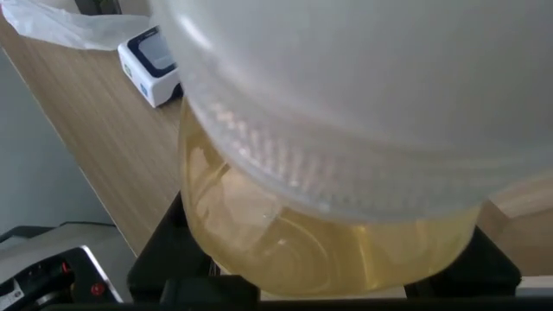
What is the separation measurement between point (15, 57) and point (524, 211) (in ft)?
2.476

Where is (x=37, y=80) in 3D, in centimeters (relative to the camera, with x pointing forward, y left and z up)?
(40.7, 34.6, 10.7)

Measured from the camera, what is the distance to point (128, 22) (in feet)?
1.451

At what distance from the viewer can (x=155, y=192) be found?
37.1 centimetres

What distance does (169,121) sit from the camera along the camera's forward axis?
1.392 feet

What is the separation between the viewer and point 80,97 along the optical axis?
16.14 inches

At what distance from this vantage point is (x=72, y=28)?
15.88 inches

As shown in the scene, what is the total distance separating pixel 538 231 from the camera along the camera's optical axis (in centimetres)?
32.5

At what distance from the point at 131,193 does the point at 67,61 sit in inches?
9.79

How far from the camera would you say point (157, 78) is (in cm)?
39.4

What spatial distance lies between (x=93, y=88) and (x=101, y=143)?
3.88 inches

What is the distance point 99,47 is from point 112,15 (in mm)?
53

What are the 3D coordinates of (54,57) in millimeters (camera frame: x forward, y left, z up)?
(432, 341, 150)

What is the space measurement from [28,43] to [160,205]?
34.0 centimetres

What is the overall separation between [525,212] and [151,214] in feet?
1.603

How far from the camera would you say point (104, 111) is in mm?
408

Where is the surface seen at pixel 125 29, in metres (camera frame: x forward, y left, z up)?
(0.439, 0.234, 0.196)

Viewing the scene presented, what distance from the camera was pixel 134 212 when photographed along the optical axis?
0.352m
